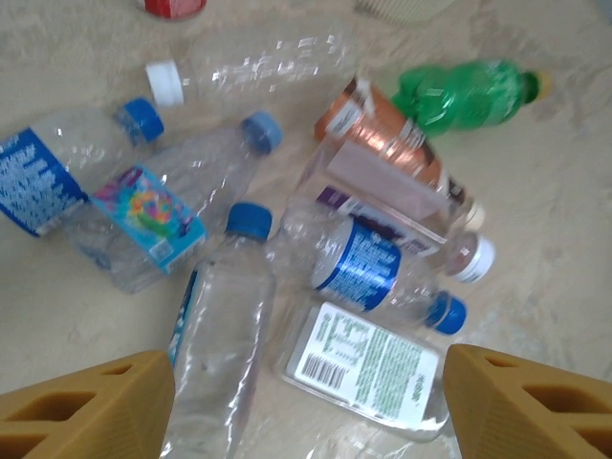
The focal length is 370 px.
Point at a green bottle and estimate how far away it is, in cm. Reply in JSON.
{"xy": [474, 95], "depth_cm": 31.6}
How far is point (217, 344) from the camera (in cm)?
22.6
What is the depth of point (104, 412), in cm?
6.4
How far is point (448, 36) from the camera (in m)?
0.403
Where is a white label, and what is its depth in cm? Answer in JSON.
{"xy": [354, 360], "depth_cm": 24.6}
